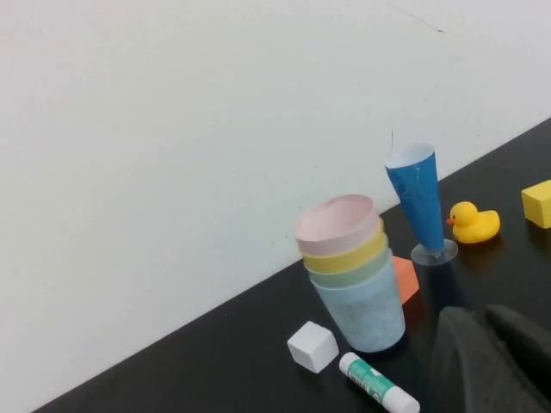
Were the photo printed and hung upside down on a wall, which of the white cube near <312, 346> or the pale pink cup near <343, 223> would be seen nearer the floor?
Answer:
The pale pink cup
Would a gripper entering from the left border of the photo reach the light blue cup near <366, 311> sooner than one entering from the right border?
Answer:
No
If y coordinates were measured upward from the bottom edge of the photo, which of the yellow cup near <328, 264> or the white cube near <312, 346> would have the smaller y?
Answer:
The white cube
